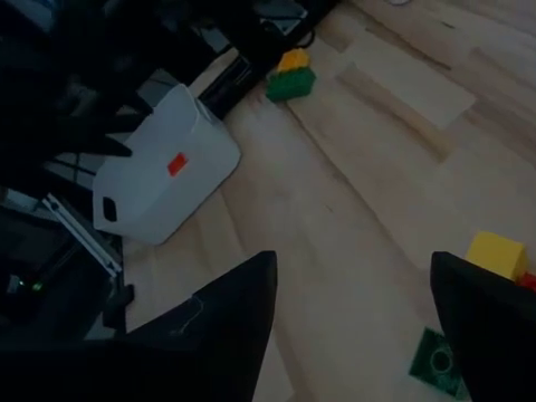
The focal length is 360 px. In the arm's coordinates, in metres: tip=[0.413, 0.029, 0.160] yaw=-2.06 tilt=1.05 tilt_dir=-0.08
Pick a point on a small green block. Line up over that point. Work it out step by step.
Small green block: at (290, 84)
Where the gripper would land: (494, 349)
Gap right in the picture: about -0.162 m
Gap up in the picture: about 0.328 m
Picture right, in the arm's axes = (cos(yaw), sin(yaw)) = (cos(-2.06), sin(-2.06)) = (-0.470, -0.883)
Picture up, in the arm's axes = (-sin(yaw), cos(yaw)) = (0.883, -0.470)
Move = gap right * picture right + gap up * picture up = -0.162 * (-0.470, -0.883) + 0.328 * (0.883, -0.470) = (0.366, -0.011) m
New position = tip + move = (0.413, 0.029) + (0.366, -0.011) = (0.779, 0.018) m
Distance to move = sqrt(0.366^2 + (-0.011)^2) = 0.366 m
Lined up already (within 0.02 m)? 0.366 >= 0.02, so no
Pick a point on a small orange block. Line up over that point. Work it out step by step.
Small orange block: at (295, 59)
Where the gripper would land: (494, 349)
Gap right in the picture: about -0.156 m
Gap up in the picture: about 0.369 m
Picture right, in the arm's axes = (cos(yaw), sin(yaw)) = (cos(-2.06), sin(-2.06)) = (-0.470, -0.883)
Picture up, in the arm's axes = (-sin(yaw), cos(yaw)) = (0.883, -0.470)
Move = gap right * picture right + gap up * picture up = -0.156 * (-0.470, -0.883) + 0.369 * (0.883, -0.470) = (0.399, -0.036) m
New position = tip + move = (0.413, 0.029) + (0.399, -0.036) = (0.812, -0.007) m
Distance to move = sqrt(0.399^2 + (-0.036)^2) = 0.401 m
Lined up already (within 0.02 m)? 0.401 >= 0.02, so no
